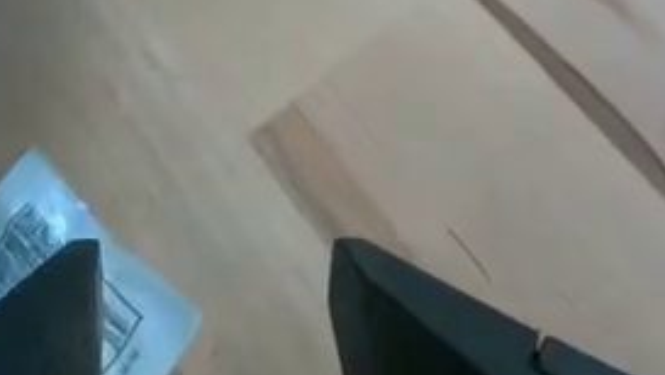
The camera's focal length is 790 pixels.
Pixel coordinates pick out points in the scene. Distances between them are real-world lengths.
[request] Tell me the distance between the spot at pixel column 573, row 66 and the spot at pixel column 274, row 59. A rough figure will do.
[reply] About 47 millimeters apart.
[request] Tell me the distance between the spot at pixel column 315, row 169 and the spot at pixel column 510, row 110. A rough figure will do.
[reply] About 31 millimeters apart.
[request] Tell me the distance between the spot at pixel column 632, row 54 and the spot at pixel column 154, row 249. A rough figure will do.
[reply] About 81 millimeters apart.
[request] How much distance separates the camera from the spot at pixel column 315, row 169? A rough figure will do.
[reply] About 135 millimeters.
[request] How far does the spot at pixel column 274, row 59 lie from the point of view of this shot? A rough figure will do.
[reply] Estimated at 139 millimeters.
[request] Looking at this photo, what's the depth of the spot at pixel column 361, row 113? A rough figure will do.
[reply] Depth: 135 millimeters.
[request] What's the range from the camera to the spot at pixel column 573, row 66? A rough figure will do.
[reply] 131 millimeters, roughly.
